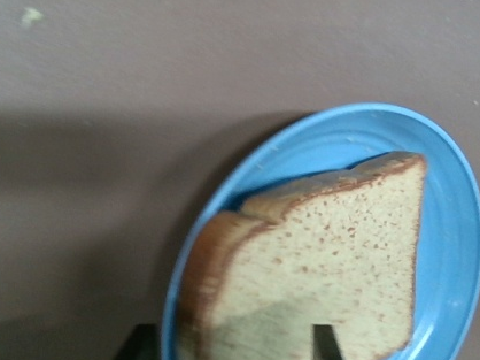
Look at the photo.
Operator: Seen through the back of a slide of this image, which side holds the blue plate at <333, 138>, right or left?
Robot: left
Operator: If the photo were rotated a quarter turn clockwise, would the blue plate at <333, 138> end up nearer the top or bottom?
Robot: bottom
